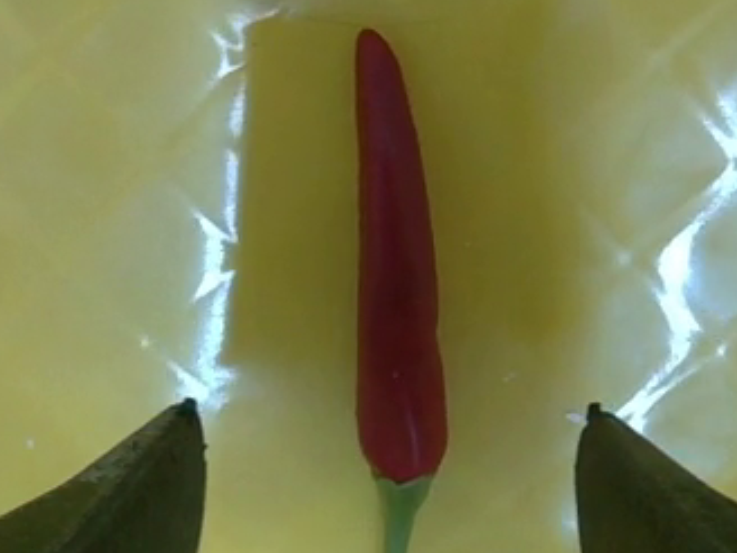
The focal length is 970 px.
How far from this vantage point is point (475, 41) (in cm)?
15.0

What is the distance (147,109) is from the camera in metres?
0.16

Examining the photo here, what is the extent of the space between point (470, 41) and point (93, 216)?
0.225 feet

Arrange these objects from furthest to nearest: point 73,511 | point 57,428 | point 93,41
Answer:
1. point 57,428
2. point 93,41
3. point 73,511

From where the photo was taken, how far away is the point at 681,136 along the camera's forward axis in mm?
153

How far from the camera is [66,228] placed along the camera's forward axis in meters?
0.17

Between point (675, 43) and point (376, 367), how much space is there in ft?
0.23

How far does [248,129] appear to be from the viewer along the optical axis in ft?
0.52

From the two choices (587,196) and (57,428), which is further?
(57,428)

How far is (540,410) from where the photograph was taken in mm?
172

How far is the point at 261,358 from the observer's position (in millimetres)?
172

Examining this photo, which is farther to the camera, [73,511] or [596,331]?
[596,331]

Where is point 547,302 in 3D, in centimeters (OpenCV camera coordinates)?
(3.0, 0.5, 16.5)

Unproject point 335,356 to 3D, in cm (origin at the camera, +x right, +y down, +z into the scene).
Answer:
(-0.6, 1.4, 17.0)

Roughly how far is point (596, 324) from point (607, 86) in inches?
1.59

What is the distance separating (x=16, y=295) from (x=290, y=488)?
6.0 centimetres

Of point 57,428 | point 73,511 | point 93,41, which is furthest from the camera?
point 57,428

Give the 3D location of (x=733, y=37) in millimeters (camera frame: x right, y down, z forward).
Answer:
(56, -36, 147)

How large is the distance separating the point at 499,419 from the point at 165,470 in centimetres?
7.0

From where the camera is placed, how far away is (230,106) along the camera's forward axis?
157 millimetres

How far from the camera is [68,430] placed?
0.588ft

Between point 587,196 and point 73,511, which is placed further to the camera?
point 587,196

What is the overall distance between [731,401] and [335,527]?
0.08 metres
